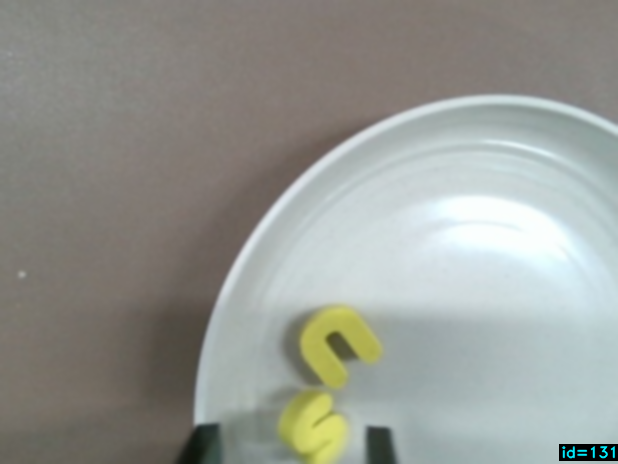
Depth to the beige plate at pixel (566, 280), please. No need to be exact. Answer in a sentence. Relative to the camera, the beige plate at pixel (566, 280) sits at a depth of 0.21m.
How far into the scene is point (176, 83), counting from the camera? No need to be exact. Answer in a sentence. Measured from the camera, point (176, 83) is 0.19m away.
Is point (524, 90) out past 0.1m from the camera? yes
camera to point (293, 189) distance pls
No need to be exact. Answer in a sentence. By my estimate, point (293, 189) is 0.17m from the camera.
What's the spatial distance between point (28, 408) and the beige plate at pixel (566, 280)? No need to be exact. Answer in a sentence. From point (28, 408) to the beige plate at pixel (566, 280) it is 0.19m.
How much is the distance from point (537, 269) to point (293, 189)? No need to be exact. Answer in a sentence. Going straight from point (537, 269) to point (293, 189) covers 0.10m.
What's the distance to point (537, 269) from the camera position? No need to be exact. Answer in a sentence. Point (537, 269) sits 0.21m from the camera.
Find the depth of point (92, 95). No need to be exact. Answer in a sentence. The photo places point (92, 95) at a depth of 0.18m.
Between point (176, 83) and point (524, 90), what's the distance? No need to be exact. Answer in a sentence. The segment joining point (176, 83) and point (524, 90) has a length of 0.12m.
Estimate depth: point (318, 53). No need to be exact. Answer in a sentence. Along the camera's viewing axis, point (318, 53) is 0.20m out.
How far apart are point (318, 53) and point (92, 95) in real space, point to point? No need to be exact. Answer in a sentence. The distance separating point (318, 53) and point (92, 95) is roughly 0.07m.
